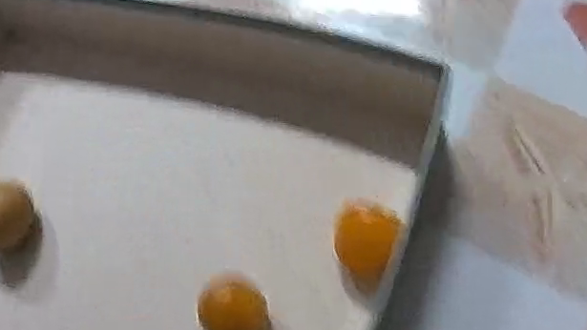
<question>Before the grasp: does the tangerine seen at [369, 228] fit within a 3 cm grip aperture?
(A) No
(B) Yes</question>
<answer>(B) Yes</answer>
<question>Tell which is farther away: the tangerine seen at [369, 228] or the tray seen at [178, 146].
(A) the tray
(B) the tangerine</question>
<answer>(A) the tray</answer>
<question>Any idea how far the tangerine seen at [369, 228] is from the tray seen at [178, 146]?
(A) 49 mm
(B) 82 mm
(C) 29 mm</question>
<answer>(B) 82 mm</answer>
